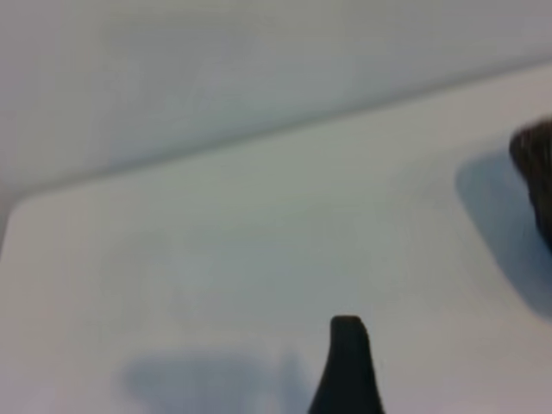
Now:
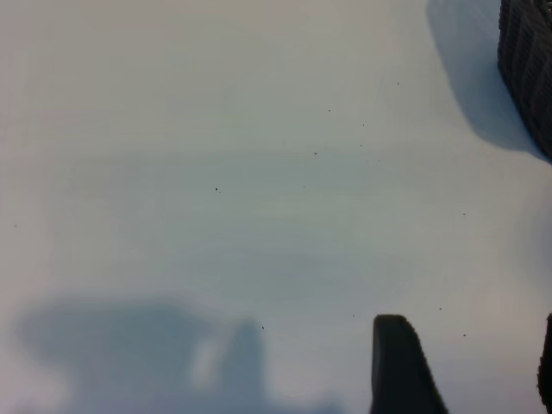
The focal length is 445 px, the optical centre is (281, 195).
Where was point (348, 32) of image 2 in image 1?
[375, 209]
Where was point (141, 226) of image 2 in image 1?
out of view
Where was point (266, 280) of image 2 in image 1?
out of view
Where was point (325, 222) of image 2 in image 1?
out of view
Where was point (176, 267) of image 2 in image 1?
out of view
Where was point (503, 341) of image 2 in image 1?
out of view
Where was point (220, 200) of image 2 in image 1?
out of view
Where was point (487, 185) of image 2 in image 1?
out of view
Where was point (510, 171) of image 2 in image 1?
out of view
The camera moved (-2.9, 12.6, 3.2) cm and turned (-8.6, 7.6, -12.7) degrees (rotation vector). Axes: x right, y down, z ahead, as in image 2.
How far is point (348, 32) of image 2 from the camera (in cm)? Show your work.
In image 1: (375, 209)
Lens distortion: small
Corrected for the turn = (375, 209) rotated by (8.6, -7.6, 12.7) degrees = (317, 156)
Disparity in y = 156 - 32 = 124 px
Pixels from centre = 156 - 195 = -39 px
Depth = (focal length · move down - pixels from centre · move ahead) / disparity = (445 · 12.6 - (-39) · 3.2) / 124 = (5607 - (-124.8)) / 124 = 5731.8 / 124 = 46.2 cm
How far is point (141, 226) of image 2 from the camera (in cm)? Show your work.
In image 1: out of view, so can't triangulate
Estimated depth ≈ 36.5 cm
